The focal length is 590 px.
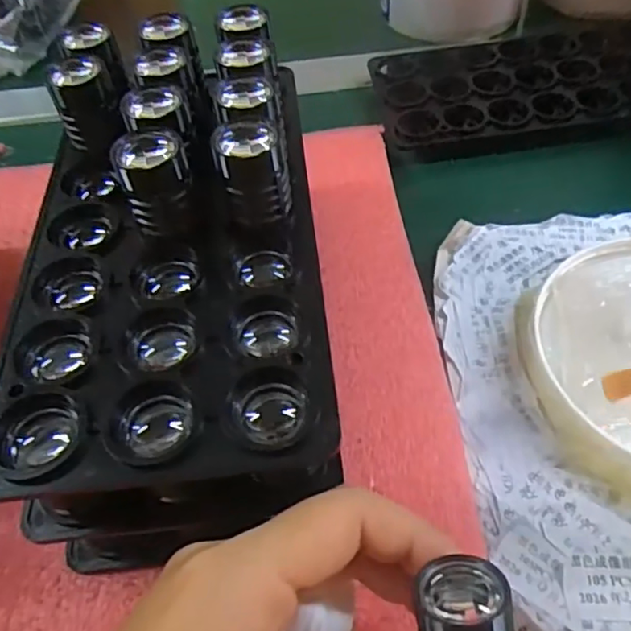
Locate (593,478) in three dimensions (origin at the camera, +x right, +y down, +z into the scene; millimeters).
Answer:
(104, 61, 220)

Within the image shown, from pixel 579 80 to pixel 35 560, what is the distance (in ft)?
1.26

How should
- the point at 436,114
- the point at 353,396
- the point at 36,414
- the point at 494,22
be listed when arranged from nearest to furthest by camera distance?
the point at 36,414 → the point at 353,396 → the point at 436,114 → the point at 494,22

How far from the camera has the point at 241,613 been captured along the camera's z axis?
0.13m

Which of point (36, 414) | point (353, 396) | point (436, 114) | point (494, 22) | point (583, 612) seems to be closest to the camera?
point (36, 414)

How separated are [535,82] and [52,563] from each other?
36.3 cm

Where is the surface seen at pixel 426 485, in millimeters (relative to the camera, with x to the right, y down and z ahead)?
(41, 63, 216)

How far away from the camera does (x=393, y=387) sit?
0.24 metres

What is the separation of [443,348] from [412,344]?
17 millimetres

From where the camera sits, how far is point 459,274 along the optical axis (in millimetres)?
287

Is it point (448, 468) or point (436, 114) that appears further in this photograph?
point (436, 114)

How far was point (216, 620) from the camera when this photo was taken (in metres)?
0.13

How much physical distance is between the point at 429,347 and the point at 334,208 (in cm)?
9.9

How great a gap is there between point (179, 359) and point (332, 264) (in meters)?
0.13

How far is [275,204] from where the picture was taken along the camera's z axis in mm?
202

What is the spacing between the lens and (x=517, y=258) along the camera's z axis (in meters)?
0.29

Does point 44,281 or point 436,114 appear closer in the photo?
point 44,281

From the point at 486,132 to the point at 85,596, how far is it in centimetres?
30.8

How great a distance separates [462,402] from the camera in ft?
0.81

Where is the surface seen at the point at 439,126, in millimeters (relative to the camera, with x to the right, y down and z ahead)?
(73, -112, 347)

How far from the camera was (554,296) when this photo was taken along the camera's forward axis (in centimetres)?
26.1

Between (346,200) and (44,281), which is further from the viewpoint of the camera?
(346,200)

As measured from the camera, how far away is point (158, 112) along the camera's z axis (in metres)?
0.20
